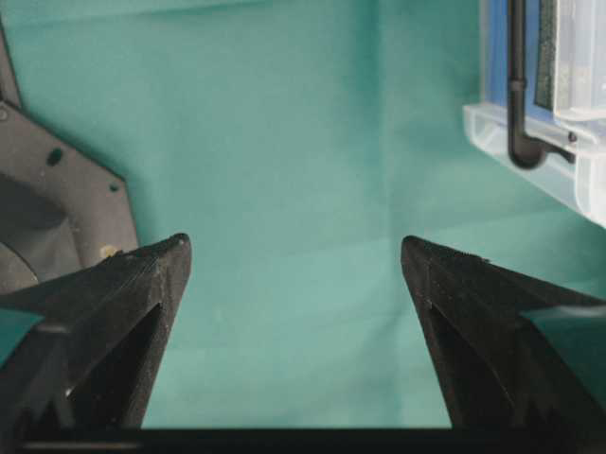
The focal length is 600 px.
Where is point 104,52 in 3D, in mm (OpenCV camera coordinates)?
(-117, -106, 375)

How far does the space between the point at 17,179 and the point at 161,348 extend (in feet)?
0.94

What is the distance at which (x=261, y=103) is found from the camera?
0.40 meters

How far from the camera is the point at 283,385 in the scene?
1.585ft

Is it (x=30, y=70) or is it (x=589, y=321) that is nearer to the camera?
(x=589, y=321)

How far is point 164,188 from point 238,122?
0.223ft

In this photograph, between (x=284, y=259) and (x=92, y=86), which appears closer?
(x=92, y=86)

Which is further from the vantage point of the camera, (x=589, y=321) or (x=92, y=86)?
(x=92, y=86)

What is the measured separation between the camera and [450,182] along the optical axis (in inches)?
17.39

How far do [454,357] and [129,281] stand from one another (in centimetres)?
7.2

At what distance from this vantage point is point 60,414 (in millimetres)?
91

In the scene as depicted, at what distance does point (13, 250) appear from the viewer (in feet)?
1.22

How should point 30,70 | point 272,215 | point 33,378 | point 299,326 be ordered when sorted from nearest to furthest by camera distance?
point 33,378 → point 30,70 → point 272,215 → point 299,326

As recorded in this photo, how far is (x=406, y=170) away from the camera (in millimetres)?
433

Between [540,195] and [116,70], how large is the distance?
31.7cm

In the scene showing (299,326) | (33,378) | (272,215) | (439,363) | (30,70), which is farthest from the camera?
(299,326)

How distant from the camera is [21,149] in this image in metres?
0.38

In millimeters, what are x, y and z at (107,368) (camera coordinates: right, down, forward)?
(-40, 32, 130)

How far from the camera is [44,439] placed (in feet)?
0.28

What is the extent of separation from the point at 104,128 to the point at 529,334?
1.131 feet

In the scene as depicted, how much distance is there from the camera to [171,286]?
0.15m

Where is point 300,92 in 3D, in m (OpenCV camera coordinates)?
(0.005, -0.087, 0.402)

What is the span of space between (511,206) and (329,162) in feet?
0.48
